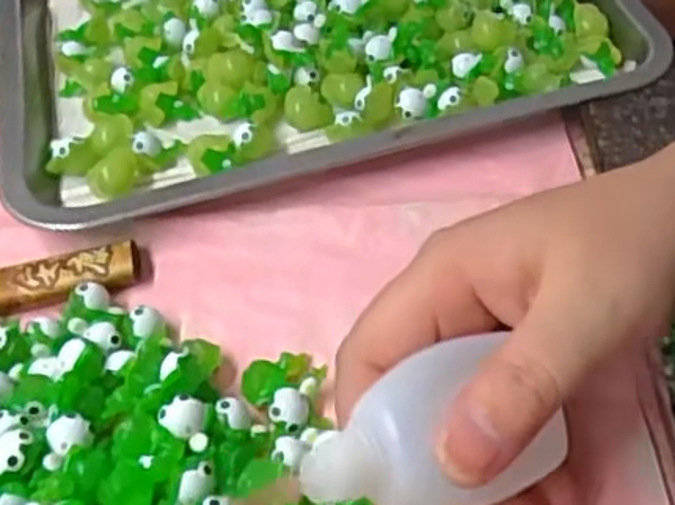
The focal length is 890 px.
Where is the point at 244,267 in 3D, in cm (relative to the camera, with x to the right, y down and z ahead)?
(-3.7, 0.5, 37.6)

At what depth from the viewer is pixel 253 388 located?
33.5cm

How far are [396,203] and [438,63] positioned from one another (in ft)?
0.268

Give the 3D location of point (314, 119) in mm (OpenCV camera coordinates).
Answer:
(-10, -63, 417)

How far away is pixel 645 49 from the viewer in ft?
1.358

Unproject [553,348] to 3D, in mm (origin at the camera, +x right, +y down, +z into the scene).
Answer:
(59, 26, 244)

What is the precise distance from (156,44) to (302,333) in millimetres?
180

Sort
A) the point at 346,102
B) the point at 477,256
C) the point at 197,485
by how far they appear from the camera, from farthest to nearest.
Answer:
the point at 346,102
the point at 197,485
the point at 477,256

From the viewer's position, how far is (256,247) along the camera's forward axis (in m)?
0.381

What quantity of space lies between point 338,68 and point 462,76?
6.0cm

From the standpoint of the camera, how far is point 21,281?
0.367 metres

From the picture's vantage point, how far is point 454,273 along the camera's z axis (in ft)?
0.871

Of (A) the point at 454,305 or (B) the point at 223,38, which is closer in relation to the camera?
(A) the point at 454,305

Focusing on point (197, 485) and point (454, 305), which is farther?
point (197, 485)

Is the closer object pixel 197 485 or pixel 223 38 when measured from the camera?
pixel 197 485

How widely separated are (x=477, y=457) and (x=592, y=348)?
0.044 m

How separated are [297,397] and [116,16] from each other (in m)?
0.243

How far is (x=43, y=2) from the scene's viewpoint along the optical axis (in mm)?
480

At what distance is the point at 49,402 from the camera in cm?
32.6

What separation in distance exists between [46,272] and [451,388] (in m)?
0.188

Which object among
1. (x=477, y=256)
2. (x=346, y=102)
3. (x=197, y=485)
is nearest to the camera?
(x=477, y=256)

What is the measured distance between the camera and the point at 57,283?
36.7 cm

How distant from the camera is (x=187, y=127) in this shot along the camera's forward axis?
42.8cm
